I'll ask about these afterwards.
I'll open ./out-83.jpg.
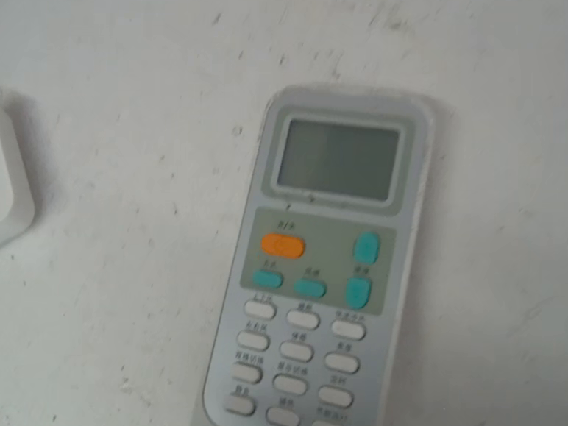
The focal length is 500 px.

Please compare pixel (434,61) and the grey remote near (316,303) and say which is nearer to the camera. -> the grey remote near (316,303)
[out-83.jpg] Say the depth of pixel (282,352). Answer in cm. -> 14.0 cm
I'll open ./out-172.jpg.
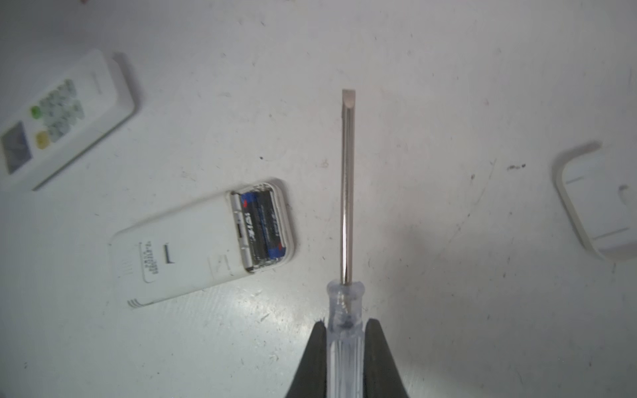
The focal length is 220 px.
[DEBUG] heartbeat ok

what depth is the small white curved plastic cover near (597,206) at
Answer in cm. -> 11.7 cm
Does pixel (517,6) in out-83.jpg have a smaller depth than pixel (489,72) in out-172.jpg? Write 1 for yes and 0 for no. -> 0
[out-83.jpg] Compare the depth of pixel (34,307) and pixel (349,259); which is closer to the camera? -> pixel (349,259)
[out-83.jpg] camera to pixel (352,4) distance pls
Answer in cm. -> 19.2 cm
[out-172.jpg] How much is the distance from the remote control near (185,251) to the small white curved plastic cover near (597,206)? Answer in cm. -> 24.1 cm
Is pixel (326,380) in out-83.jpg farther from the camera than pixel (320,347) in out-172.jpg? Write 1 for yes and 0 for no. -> 1
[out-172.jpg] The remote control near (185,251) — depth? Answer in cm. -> 14.6 cm
